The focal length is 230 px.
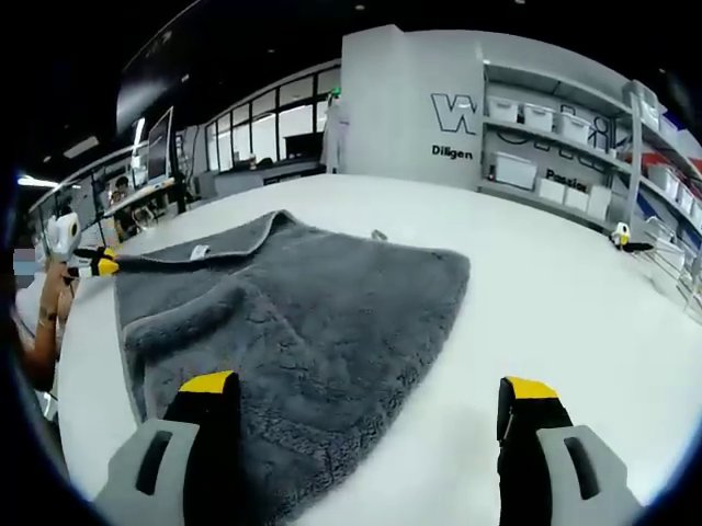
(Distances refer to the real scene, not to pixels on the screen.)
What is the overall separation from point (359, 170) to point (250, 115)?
11.821 ft

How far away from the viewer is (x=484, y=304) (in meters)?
0.211

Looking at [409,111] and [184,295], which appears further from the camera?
[409,111]

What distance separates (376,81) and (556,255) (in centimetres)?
282.8

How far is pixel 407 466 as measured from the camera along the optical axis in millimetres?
90

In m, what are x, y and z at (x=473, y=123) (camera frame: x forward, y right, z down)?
(1.873, 1.150, -1.583)

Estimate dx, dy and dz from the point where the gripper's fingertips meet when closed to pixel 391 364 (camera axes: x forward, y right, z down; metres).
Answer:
(0.018, 0.007, 0.006)

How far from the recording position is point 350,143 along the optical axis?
8.319 feet

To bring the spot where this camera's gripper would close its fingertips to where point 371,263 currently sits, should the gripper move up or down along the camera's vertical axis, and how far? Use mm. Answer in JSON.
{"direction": "up", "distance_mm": 66}

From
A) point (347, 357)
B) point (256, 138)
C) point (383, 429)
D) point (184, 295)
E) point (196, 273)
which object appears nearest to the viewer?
point (383, 429)

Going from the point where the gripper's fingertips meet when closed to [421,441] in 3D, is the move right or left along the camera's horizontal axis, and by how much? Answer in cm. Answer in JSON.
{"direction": "right", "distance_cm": 2.1}

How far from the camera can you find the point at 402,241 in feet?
1.130

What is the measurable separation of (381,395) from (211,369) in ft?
0.405

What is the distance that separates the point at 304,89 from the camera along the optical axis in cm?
305.6

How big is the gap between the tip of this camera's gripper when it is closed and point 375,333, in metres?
0.046

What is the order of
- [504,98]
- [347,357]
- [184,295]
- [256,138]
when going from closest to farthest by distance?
[347,357] → [184,295] → [504,98] → [256,138]

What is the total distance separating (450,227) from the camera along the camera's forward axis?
0.412 meters

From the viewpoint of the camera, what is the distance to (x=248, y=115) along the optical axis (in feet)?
12.805

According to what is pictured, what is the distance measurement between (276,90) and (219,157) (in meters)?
2.898

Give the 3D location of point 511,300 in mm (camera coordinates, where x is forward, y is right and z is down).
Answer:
(214, 160, 30)

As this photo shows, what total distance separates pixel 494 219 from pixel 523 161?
1.730 metres

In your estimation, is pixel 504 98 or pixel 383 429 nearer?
pixel 383 429

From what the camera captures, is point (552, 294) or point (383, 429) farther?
point (552, 294)

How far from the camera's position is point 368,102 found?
2217mm

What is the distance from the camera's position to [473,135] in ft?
6.365

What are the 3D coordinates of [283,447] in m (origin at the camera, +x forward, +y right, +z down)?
(0.093, -0.044, 0.095)

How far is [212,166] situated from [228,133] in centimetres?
129.8
